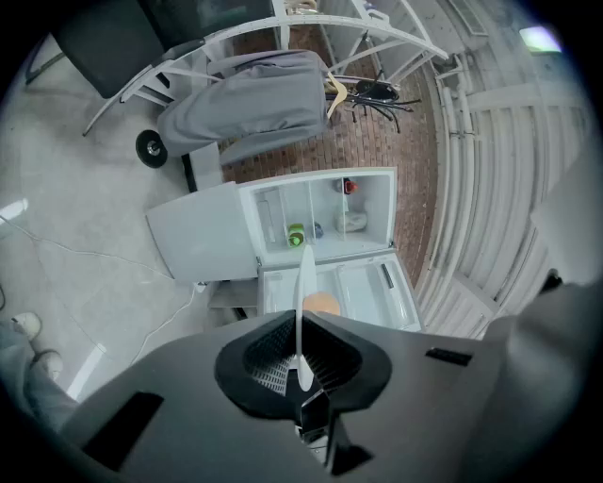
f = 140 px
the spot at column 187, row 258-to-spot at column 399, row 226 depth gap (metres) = 0.608
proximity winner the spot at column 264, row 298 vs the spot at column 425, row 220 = spot at column 264, row 298
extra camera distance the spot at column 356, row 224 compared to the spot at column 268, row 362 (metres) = 0.911
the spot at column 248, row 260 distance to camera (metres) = 0.732
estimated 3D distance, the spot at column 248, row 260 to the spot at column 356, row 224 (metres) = 0.763
